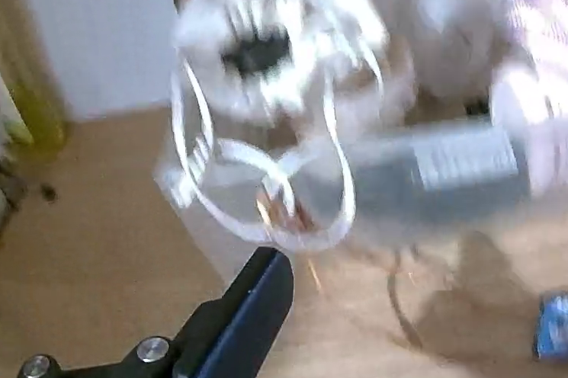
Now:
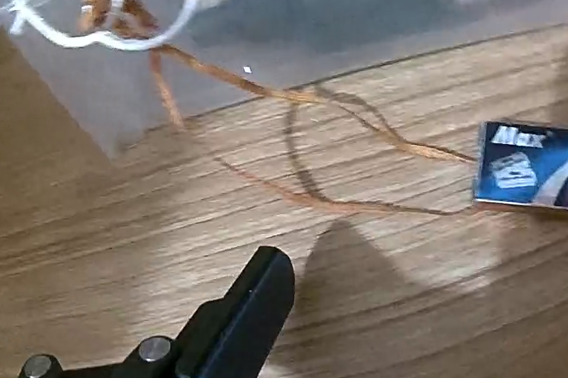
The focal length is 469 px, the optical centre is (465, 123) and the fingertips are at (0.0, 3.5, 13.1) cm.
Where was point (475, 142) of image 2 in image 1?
[537, 309]
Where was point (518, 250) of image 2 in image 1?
out of view
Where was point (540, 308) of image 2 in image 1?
out of view
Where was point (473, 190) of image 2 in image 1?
[533, 345]
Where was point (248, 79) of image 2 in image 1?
[361, 243]
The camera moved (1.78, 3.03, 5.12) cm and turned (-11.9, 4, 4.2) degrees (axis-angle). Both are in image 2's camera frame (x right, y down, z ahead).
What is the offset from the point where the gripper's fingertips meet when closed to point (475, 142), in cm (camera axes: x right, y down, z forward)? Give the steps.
In image 1: (537, 309)
Lens distortion: too large to triangulate
Depth by eye ~ 15.3 cm
Right of the camera = (x - centre x) * depth / focal length = (475 - 465) * 15.3 / 469 = 0.3 cm
Down from the camera = (y - centre y) * depth / focal length = (142 - 123) * 15.3 / 469 = 0.6 cm
Offset = (right, down, depth) - fingertips = (0.3, 0.6, 15.3) - (0.0, 3.5, 13.1) = (0.3, -2.9, 2.2) cm
Between the fingers? no
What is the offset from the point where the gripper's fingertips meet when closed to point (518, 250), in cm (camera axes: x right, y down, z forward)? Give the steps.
In image 1: out of view, so can't triangulate
Depth by eye ~ 13.1 cm
Right of the camera = (x - centre x) * depth / focal length = (518 - 465) * 13.1 / 469 = 1.5 cm
Down from the camera = (y - centre y) * depth / focal length = (250 - 123) * 13.1 / 469 = 3.5 cm
Offset = (right, down, depth) - fingertips = (1.5, 3.5, 13.1) - (0.0, 3.5, 13.1) = (1.5, 0.0, 0.0) cm
Between the fingers? yes
